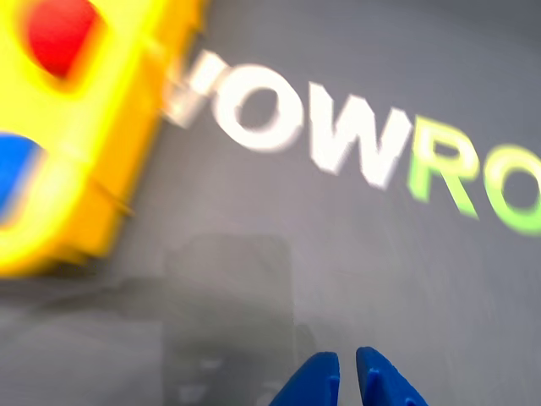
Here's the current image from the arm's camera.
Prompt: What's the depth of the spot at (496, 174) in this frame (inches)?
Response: The depth is 6.9 inches.

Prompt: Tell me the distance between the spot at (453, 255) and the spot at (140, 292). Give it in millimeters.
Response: About 163 millimeters, straight-line.

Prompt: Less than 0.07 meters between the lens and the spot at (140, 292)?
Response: no

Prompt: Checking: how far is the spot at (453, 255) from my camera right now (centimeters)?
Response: It's 15.9 centimeters away.

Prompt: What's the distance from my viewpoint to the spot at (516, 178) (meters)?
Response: Looks like 0.175 meters.

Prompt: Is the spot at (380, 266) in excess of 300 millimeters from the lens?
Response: no

